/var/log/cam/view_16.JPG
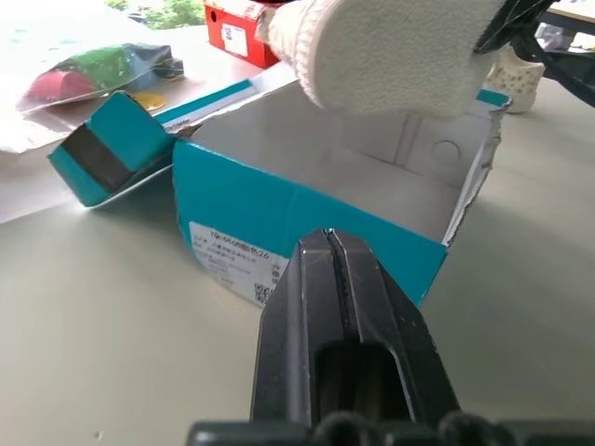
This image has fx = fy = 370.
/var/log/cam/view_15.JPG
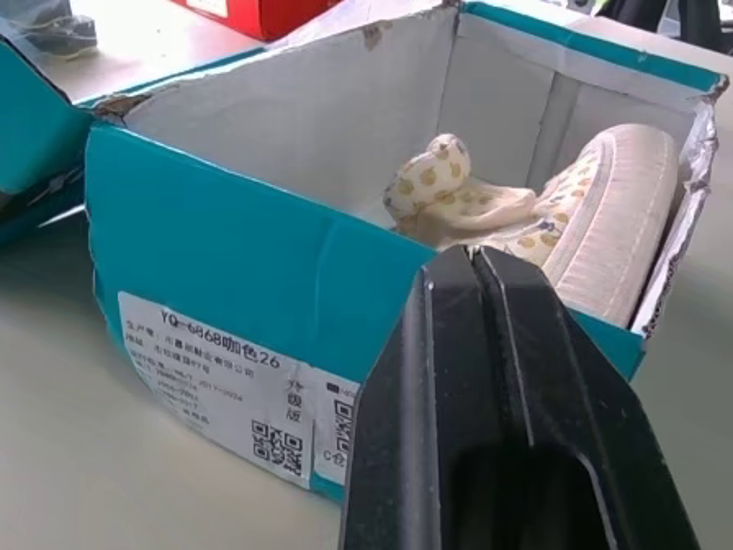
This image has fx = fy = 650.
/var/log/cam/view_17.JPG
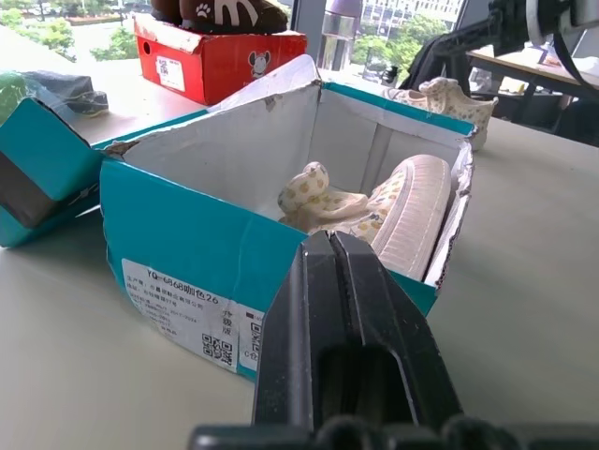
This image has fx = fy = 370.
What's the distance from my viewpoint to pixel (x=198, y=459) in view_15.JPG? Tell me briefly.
186 mm or so.

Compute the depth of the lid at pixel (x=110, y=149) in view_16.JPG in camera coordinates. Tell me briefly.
That's 211 mm.

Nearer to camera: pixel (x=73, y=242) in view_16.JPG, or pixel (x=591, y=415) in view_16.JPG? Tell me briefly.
Should be pixel (x=591, y=415) in view_16.JPG.

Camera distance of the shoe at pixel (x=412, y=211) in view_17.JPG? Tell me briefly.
181 mm or so.

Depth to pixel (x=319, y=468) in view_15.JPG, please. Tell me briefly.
172 mm.

